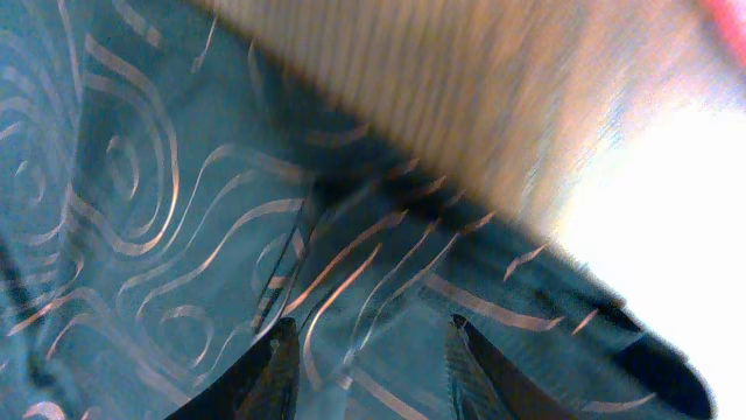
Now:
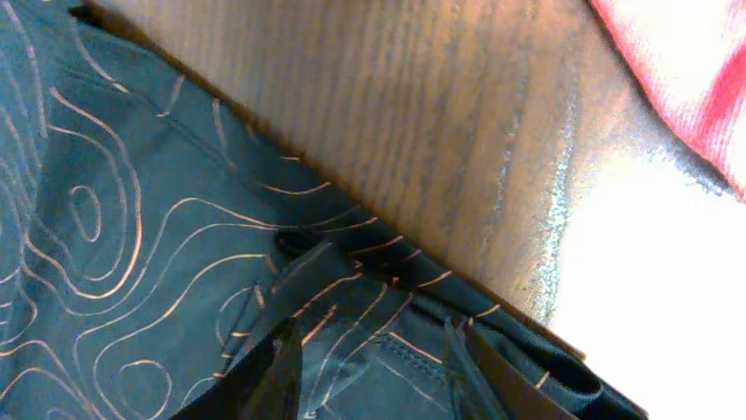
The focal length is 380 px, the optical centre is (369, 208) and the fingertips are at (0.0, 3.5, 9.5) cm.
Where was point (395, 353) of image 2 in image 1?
[435, 297]
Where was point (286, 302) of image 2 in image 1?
[325, 247]
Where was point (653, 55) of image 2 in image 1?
out of view
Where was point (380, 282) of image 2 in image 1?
[423, 225]
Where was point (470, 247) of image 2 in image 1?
[515, 186]
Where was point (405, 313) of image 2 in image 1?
[445, 257]
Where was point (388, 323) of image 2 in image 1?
[428, 268]
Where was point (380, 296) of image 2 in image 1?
[421, 241]
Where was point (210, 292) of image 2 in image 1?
[249, 238]
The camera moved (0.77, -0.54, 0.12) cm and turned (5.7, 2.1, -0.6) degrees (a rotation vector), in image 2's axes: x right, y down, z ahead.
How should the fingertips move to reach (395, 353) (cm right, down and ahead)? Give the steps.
In image 1: (435, 297)
Lens distortion: small
Without the rotation = (435, 297) rotated by (-5.7, -2.1, 0.6) degrees = (421, 338)
Parallax in x = 421 - 395 = 26 px
Pixels from centre = 421 - 369 = 52 px
Depth = (focal length * move right - pixels from centre * move ahead) / parallax = (380 * 0.77 - 52 * 0.12) / 26 = (292.6 - 6.24) / 26 = 286.36 / 26 = 11.0 cm
Right of the camera = (x - centre x) * depth / focal length = (395 - 369) * 11.0 / 380 = 0.8 cm
Down from the camera = (y - centre y) * depth / focal length = (353 - 208) * 11.0 / 380 = 4.2 cm
Offset = (right, down, depth) - fingertips = (0.8, 4.2, 11.0) - (0.0, 3.5, 9.5) = (0.8, 0.7, 1.5) cm
Between the fingers? maybe
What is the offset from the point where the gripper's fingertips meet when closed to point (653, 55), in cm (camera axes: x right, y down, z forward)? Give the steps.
In image 1: out of view, so can't triangulate
Depth ~ 7.5 cm
Right of the camera = (x - centre x) * depth / focal length = (653 - 369) * 7.5 / 380 = 5.6 cm
Down from the camera = (y - centre y) * depth / focal length = (55 - 208) * 7.5 / 380 = -3.0 cm
Offset = (right, down, depth) - fingertips = (5.6, -3.0, 7.5) - (0.0, 3.5, 9.5) = (5.6, -6.5, -2.0) cm
Between the fingers? no
